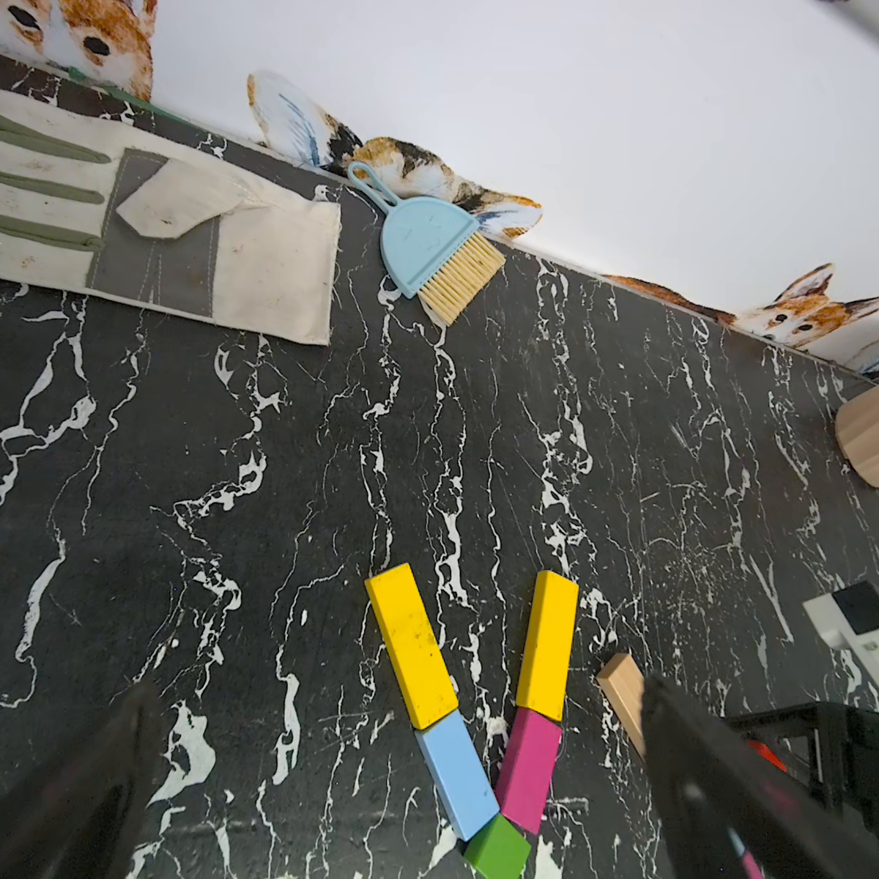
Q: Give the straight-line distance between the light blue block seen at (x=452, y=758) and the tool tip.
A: About 9.6 inches.
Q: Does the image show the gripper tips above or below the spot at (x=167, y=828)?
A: Above.
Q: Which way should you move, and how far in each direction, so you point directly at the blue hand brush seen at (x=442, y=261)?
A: Right 1.3 inches and up 0.6 inches.
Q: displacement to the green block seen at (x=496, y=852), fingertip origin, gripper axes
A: Right 2.1 inches, down 9.8 inches and forward 3.5 inches.
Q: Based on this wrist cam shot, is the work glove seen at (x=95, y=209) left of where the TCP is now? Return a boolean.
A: True
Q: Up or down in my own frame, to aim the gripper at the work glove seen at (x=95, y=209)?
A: Up.
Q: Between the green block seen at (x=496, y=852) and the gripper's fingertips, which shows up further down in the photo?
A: The green block seen at (x=496, y=852).
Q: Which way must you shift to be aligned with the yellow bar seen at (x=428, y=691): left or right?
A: Right.
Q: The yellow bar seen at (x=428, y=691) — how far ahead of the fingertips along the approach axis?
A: About 5.6 inches.
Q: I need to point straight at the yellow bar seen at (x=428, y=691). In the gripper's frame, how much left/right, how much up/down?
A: Right 0.6 inches and down 7.3 inches.
